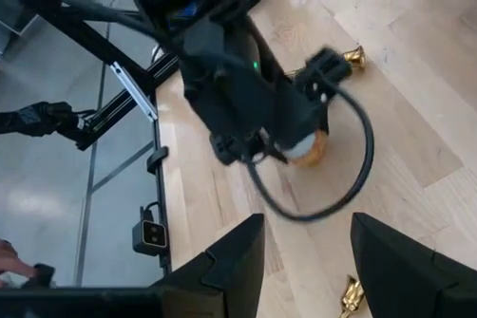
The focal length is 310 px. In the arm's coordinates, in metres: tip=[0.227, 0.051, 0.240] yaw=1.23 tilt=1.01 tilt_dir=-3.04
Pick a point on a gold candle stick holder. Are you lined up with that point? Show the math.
Gold candle stick holder: pixel (353, 295)
Spot straight below the gripper: (433, 299)
Gap right in the picture: about -0.075 m
Gap up in the picture: about 0.008 m
Picture right, in the arm's axes = (cos(yaw), sin(yaw)) = (cos(1.23), sin(1.23)) = (0.334, 0.942)
Picture up, in the arm's axes = (-sin(yaw), cos(yaw)) = (-0.942, 0.334)
Move = gap right * picture right + gap up * picture up = -0.075 * (0.334, 0.942) + 0.008 * (-0.942, 0.334) = (-0.033, -0.068) m
Goal = tip + move = (0.227, 0.051) + (-0.033, -0.068) = (0.194, -0.017) m
Length of the move = sqrt((-0.033)^2 + (-0.068)^2) = 0.076 m
Lined up (within 0.02 m)? 0.076 >= 0.02, so no
